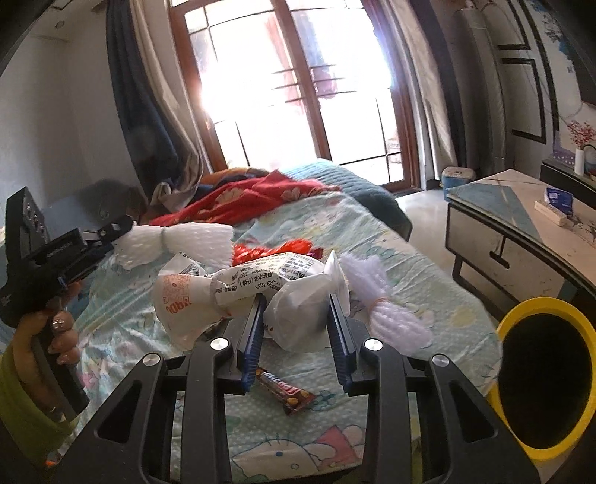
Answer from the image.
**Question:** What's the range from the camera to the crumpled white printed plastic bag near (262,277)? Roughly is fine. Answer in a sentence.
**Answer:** The distance from the camera to the crumpled white printed plastic bag near (262,277) is 126 millimeters.

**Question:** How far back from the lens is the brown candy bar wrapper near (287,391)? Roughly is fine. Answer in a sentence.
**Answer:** From the viewpoint of this photo, the brown candy bar wrapper near (287,391) is 180 millimeters away.

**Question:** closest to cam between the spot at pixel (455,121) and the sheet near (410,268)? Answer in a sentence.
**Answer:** Of the two, the spot at pixel (455,121) and the sheet near (410,268), the one nearest the camera is the sheet near (410,268).

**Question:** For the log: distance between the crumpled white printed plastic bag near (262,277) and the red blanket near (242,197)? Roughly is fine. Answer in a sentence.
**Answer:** Taking depth into account, the crumpled white printed plastic bag near (262,277) and the red blanket near (242,197) are 518 millimeters apart.

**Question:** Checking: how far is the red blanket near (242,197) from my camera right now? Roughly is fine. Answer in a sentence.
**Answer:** Seen from the camera, the red blanket near (242,197) lies at a depth of 606 millimeters.

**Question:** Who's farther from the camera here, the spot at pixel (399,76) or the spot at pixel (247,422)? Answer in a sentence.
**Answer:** Of the spot at pixel (399,76) and the spot at pixel (247,422), the more distant from the viewpoint is the spot at pixel (399,76).

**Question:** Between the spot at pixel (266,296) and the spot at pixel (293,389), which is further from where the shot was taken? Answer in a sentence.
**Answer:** Ranking the spot at pixel (293,389) and the spot at pixel (266,296) by depth, the farther comes out as the spot at pixel (293,389).

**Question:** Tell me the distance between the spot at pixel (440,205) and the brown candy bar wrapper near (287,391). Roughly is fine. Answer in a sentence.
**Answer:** A string stretched from the spot at pixel (440,205) to the brown candy bar wrapper near (287,391) would measure 1883 millimeters.

